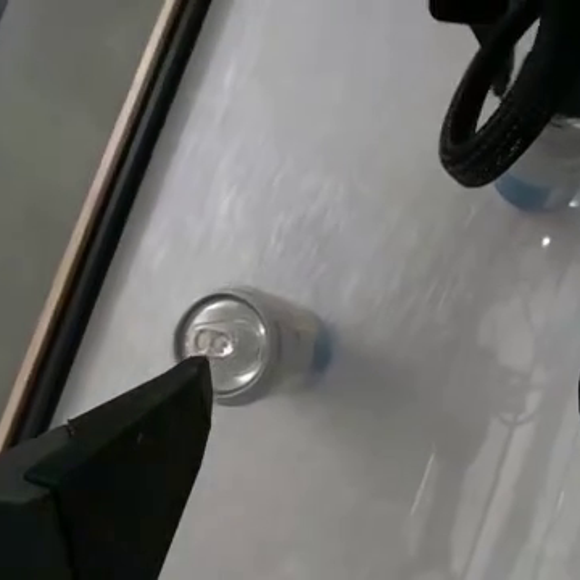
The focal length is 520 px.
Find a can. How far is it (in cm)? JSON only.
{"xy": [261, 339], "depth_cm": 26.5}
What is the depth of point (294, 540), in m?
0.368
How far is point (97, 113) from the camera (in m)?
1.474
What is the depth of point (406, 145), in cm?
38.6
